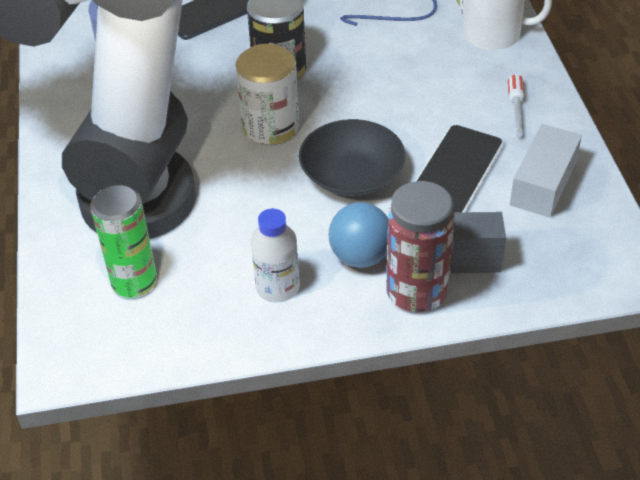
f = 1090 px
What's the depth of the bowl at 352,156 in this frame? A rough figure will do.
1.4m

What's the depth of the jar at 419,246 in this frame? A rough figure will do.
1.1m

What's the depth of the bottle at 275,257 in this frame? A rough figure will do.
1.2m

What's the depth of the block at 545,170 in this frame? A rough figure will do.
1.3m

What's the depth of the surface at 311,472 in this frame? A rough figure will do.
2.1m

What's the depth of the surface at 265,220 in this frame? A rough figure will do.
1.1m

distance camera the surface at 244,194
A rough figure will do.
1.3m

